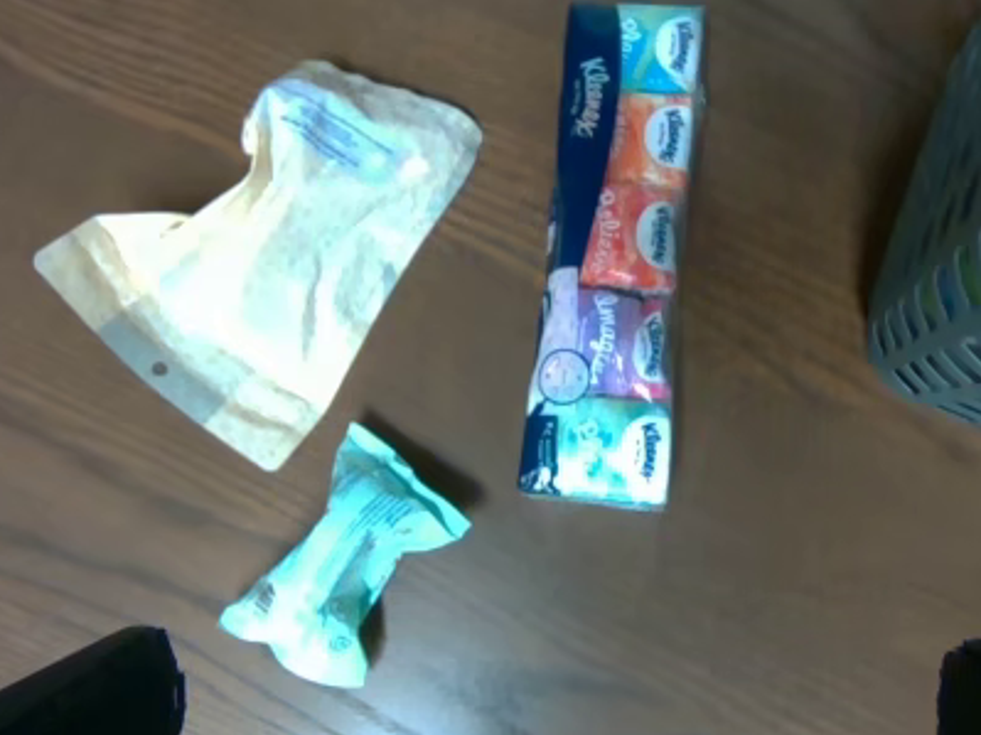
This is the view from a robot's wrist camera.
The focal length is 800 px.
Are the gripper fingertips closer than 50 centimetres to the small teal packet?

yes

Looking at the image, how far left or right of the fingertips is the beige pouch? Reply in plain English.

Laterally, the beige pouch lies away from the gripper tips by 15.2 centimetres to the left.

Work out how far the beige pouch is from the camera's viewpoint. Reply in plain English.

The depth of the beige pouch is 42.3 centimetres.

